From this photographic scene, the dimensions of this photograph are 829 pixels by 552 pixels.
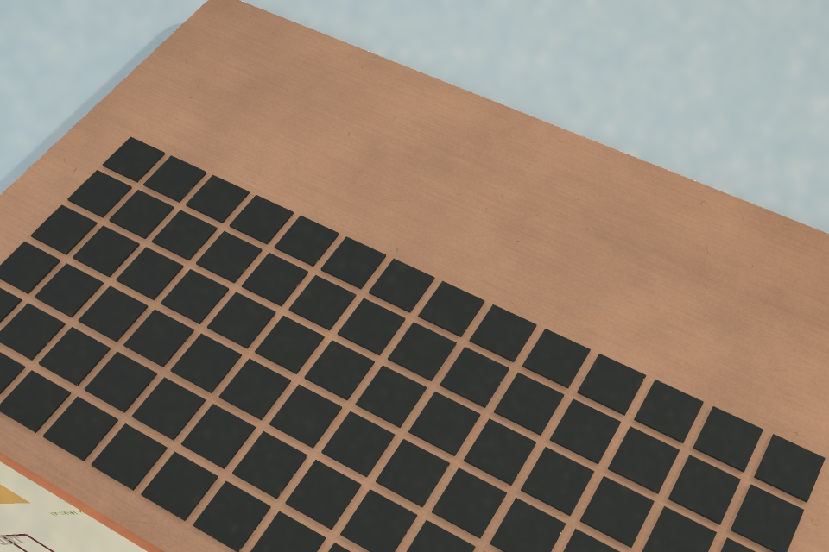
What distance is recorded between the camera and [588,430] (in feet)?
1.076

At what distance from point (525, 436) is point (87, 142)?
7.80 inches

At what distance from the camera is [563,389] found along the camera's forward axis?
1.108 ft

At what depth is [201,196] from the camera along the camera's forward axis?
38.6 centimetres

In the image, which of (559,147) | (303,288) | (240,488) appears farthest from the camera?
(559,147)

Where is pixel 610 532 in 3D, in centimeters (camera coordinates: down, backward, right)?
(7.3, -30.9, 5.5)

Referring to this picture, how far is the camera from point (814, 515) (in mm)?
312

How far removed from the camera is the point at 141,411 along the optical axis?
1.097 ft

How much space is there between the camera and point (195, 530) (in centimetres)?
31.2

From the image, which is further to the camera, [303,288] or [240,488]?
[303,288]

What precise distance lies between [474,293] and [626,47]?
0.149m

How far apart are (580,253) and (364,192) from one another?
0.079 metres

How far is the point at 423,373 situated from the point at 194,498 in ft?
0.259

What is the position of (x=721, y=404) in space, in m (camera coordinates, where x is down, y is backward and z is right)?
(0.040, -0.334, 0.094)

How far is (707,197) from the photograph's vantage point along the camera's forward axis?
0.383 metres

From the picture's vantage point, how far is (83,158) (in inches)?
15.71

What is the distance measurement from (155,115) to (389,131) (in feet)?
0.292

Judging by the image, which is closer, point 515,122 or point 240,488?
point 240,488

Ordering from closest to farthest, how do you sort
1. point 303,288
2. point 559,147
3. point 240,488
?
1. point 240,488
2. point 303,288
3. point 559,147

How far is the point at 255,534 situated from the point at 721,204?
0.195m

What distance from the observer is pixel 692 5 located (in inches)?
18.21

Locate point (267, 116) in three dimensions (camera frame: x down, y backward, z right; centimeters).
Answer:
(-6.0, -41.1, -5.5)
